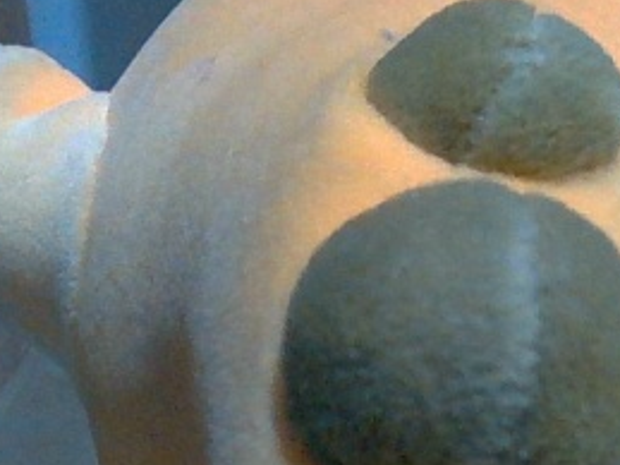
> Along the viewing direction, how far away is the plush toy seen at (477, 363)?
5.5 centimetres
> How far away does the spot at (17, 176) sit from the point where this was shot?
12.9 centimetres
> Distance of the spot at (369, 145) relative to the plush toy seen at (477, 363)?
2.1 centimetres
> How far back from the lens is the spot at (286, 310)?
6.4 centimetres
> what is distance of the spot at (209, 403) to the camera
6.9 centimetres
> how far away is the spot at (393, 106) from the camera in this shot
7.1 centimetres
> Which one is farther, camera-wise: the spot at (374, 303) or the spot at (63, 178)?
the spot at (63, 178)
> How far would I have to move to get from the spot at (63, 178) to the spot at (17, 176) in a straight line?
0.9 centimetres
